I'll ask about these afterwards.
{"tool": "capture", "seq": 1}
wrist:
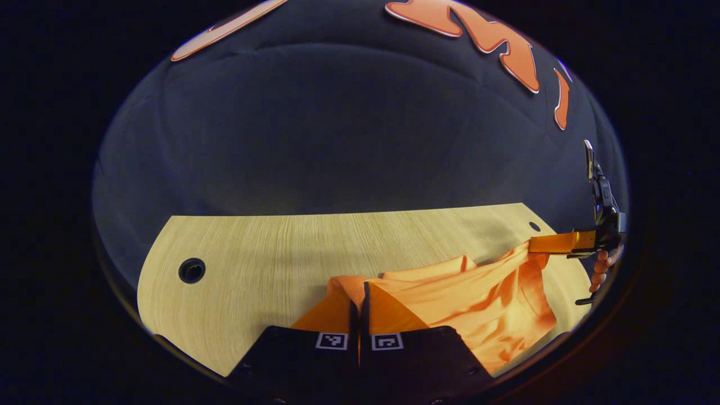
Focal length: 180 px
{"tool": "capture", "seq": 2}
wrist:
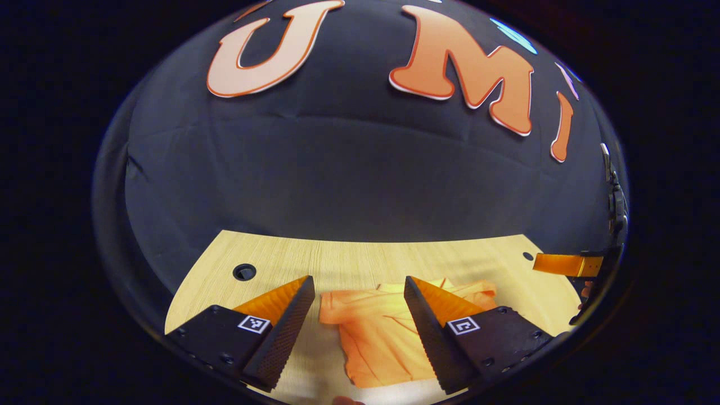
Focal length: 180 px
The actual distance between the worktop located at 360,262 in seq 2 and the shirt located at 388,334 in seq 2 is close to 0.198 meters.
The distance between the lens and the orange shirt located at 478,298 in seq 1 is 0.176 meters.
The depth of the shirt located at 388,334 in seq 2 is 0.211 meters.
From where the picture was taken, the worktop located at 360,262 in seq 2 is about 0.384 meters away.
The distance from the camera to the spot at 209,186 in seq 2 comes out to 0.319 meters.
